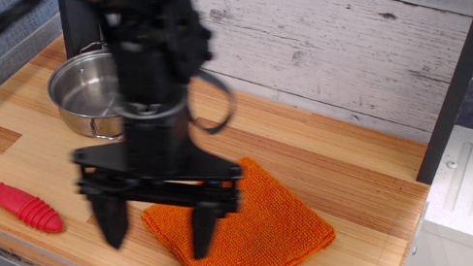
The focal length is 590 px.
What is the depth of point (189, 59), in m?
0.295
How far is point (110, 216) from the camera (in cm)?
36.0
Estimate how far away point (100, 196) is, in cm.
35.1
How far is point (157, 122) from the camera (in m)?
0.302
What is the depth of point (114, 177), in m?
0.361
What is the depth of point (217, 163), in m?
0.339
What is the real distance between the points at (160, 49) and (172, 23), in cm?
1.7
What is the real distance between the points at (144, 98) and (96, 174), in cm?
7.2
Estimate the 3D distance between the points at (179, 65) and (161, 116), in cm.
2.8
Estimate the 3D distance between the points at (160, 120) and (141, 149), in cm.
2.9
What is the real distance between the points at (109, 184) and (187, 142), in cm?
5.4
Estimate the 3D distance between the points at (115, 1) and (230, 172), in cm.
12.6
